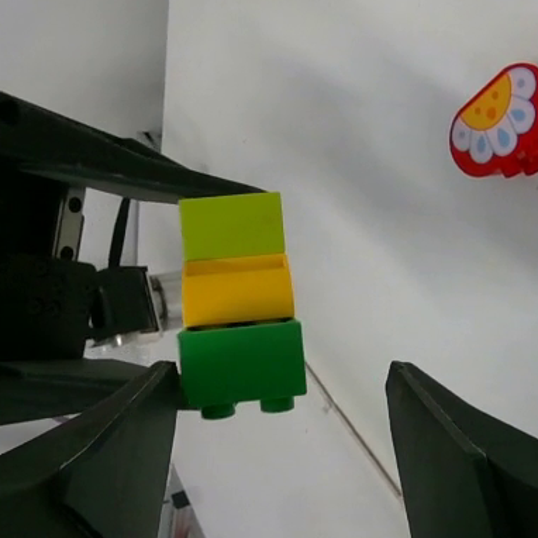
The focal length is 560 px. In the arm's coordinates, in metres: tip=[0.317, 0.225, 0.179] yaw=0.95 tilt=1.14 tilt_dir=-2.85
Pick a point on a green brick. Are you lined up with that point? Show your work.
Green brick: pixel (241, 364)
Spot straight below the gripper: (287, 369)
Gap right in the picture: about -0.006 m
Gap up in the picture: about 0.001 m
Picture right, in the arm's axes = (cos(yaw), sin(yaw)) = (cos(0.95), sin(0.95)) = (0.582, 0.813)
Picture up, in the arm's axes = (-sin(yaw), cos(yaw)) = (-0.813, 0.582)
Move = gap right * picture right + gap up * picture up = -0.006 * (0.582, 0.813) + 0.001 * (-0.813, 0.582) = (-0.004, -0.004) m
New position = tip + move = (0.317, 0.225) + (-0.004, -0.004) = (0.313, 0.221) m
Length of the move = sqrt((-0.004)^2 + (-0.004)^2) = 0.006 m
Lined up (within 0.02 m)? 0.006 < 0.02, so yes
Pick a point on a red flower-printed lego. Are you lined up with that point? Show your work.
Red flower-printed lego: pixel (520, 117)
Spot straight below the gripper: (287, 369)
Gap right in the picture: about -0.054 m, after correcting for the viewing angle (in raw pixels, the point is right of the landing spot)
Gap up in the picture: about 0.069 m
Picture right, in the arm's axes = (cos(yaw), sin(yaw)) = (cos(0.95), sin(0.95)) = (0.582, 0.813)
Picture up, in the arm's axes = (-sin(yaw), cos(yaw)) = (-0.813, 0.582)
Move = gap right * picture right + gap up * picture up = -0.054 * (0.582, 0.813) + 0.069 * (-0.813, 0.582) = (-0.088, -0.004) m
New position = tip + move = (0.317, 0.225) + (-0.088, -0.004) = (0.229, 0.221) m
Length of the move = sqrt((-0.088)^2 + (-0.004)^2) = 0.088 m
Lined up (within 0.02 m)? 0.088 >= 0.02, so no
